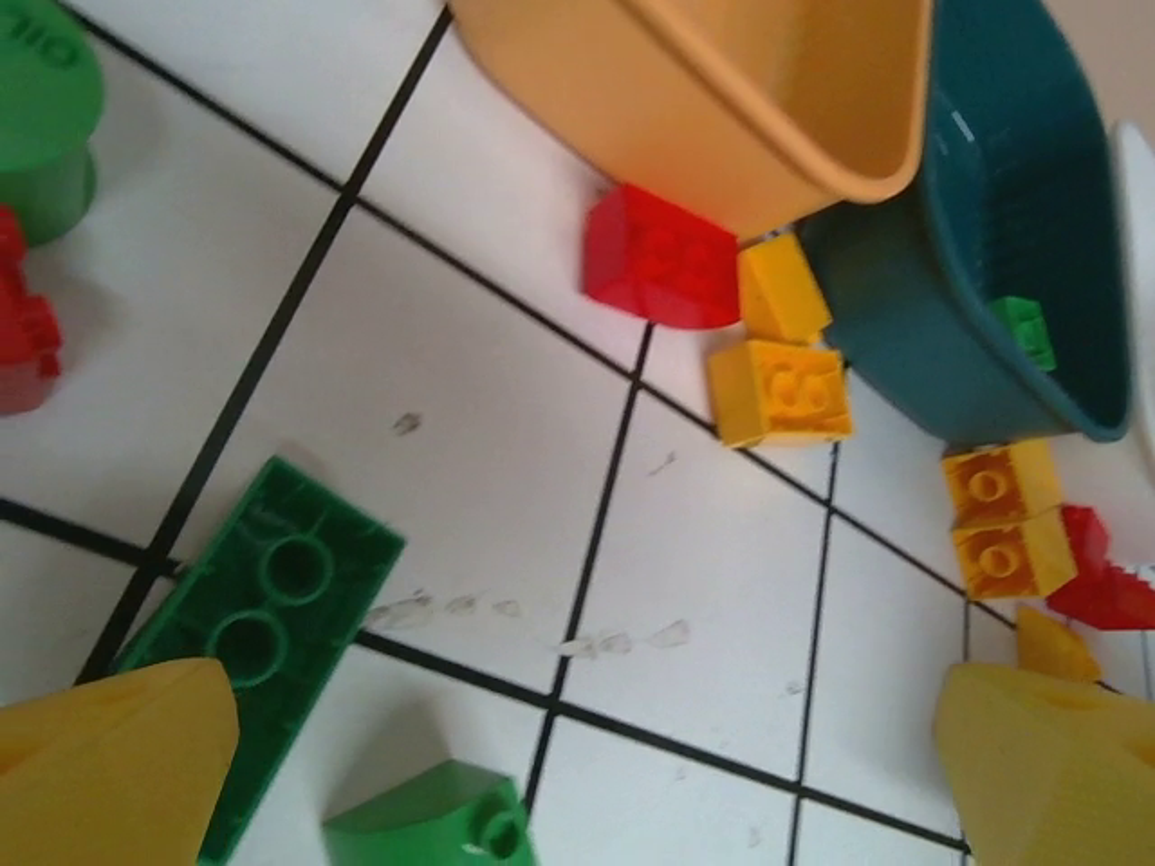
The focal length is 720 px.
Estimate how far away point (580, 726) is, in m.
0.186
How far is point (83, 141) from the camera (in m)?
0.121
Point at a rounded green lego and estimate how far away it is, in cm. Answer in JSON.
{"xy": [434, 830], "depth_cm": 13.3}
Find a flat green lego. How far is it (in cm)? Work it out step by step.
Pixel: (253, 632)
Edge pixels: (154, 613), (315, 703)
Apparent size = √((315 - 154)² + (703 - 613)²) = 184 px
True size ≈ 3.2 cm
Distance from the camera = focal length · true size / apparent size = 720 · 3.2 / 184 = 12.5 cm
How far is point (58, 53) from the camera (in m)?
0.121
